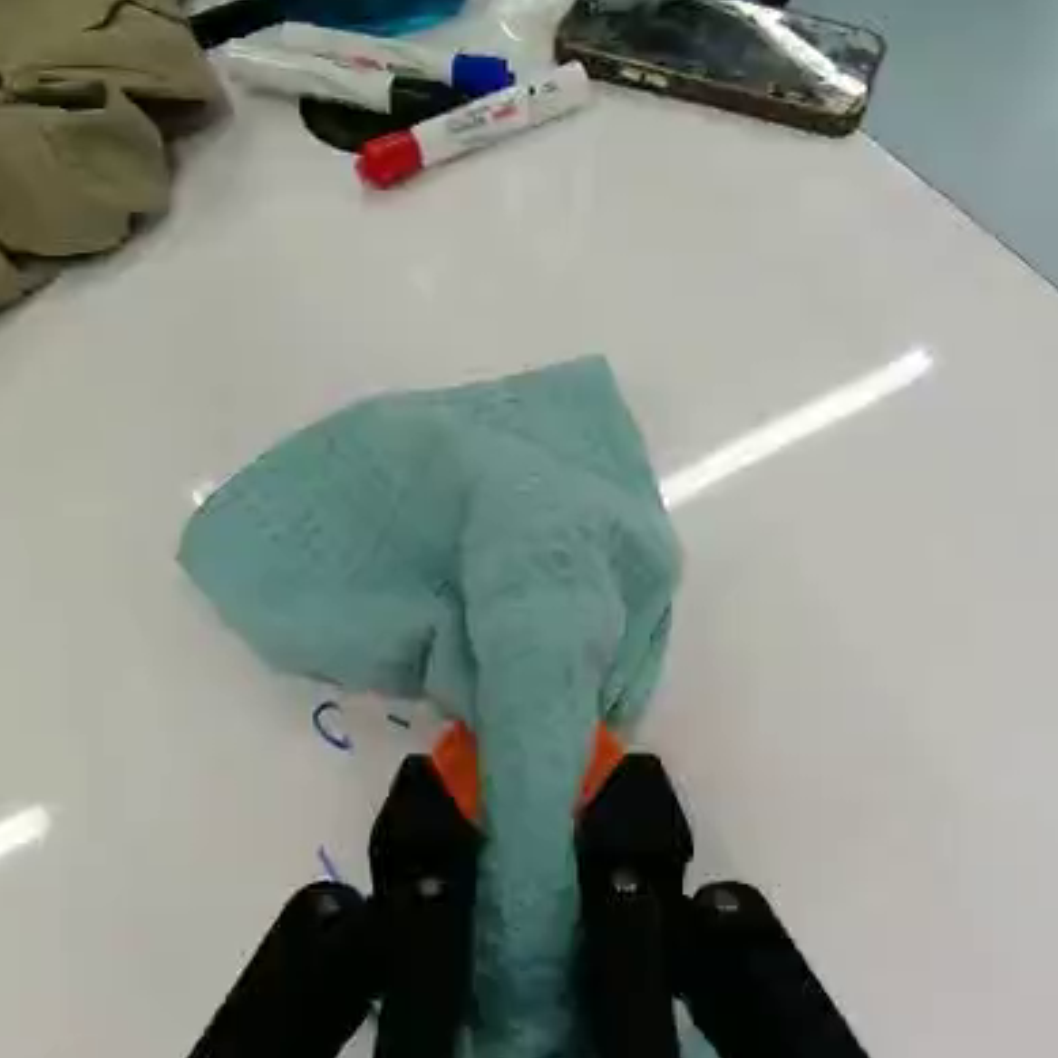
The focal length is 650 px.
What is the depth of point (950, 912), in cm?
19.1
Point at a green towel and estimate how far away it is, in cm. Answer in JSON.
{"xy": [463, 548], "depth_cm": 15.5}
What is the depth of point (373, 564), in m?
0.17
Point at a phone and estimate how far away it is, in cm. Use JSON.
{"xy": [645, 31], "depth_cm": 33.1}
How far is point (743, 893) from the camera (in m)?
0.12
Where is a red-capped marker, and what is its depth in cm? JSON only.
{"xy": [393, 159], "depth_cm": 29.6}
